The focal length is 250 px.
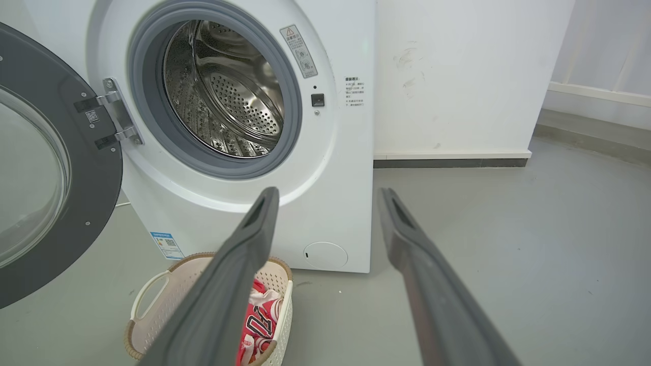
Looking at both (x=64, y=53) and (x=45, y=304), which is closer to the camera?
(x=64, y=53)

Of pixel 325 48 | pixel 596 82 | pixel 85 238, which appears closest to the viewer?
pixel 325 48

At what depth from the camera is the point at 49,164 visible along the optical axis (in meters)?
0.41

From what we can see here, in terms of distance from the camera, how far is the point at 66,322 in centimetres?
63.6

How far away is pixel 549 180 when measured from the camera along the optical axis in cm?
96.9

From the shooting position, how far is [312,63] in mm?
412

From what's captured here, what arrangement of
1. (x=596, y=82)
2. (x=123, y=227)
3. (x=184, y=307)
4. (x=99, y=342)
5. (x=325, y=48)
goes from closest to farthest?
(x=184, y=307) < (x=325, y=48) < (x=99, y=342) < (x=123, y=227) < (x=596, y=82)

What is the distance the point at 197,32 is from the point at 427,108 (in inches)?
33.41

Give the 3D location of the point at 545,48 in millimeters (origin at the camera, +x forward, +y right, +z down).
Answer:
(846, 787, -466)

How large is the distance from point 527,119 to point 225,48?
1.14m

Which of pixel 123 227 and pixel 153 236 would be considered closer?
pixel 153 236

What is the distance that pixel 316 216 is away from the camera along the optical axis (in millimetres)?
575

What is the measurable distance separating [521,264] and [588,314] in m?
0.17

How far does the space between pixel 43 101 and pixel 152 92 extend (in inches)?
6.69

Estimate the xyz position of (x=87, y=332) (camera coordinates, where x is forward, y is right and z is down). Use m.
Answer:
(0.609, -0.601, 0.389)

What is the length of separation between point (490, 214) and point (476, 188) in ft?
0.51

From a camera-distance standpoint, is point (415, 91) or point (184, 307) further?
point (415, 91)

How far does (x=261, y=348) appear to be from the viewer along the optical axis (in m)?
0.47

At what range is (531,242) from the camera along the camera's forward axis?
73.3 cm

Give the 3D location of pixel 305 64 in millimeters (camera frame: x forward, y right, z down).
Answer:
(416, -29, -193)

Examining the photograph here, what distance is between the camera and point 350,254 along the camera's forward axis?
2.072 ft

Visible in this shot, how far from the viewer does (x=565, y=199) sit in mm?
872

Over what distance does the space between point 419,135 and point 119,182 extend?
1005 millimetres
